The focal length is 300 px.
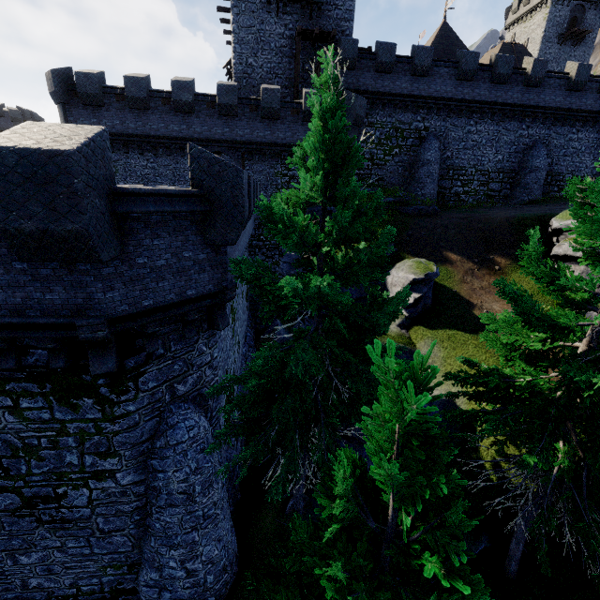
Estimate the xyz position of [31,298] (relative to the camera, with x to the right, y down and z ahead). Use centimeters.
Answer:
(-523, -3, 584)

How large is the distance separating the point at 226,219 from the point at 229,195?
575mm

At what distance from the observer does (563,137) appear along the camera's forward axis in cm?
2750

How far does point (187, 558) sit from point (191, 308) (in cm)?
747

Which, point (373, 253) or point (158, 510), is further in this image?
point (158, 510)

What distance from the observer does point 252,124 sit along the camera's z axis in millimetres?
21844

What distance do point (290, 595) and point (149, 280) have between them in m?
6.29

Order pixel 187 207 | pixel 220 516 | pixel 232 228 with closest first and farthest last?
pixel 187 207 → pixel 232 228 → pixel 220 516

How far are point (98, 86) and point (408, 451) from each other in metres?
27.1

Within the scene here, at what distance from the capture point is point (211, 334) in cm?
916

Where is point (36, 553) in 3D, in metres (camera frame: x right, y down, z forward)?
(-7.72, 7.42, 8.77)

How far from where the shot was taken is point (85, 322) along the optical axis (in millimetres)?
5836

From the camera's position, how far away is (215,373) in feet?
31.9

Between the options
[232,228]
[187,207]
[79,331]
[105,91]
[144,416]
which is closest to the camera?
[79,331]

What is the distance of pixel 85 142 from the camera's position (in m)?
4.83

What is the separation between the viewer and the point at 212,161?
6.89 metres

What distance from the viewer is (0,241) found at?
5441 millimetres

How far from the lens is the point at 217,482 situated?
9086 millimetres

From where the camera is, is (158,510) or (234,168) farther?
(158,510)

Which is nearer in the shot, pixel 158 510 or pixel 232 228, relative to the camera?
pixel 232 228

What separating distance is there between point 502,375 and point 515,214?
17.8m

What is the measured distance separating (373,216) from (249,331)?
18.4m

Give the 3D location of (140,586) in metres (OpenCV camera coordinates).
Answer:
(-4.98, 8.92, 9.34)
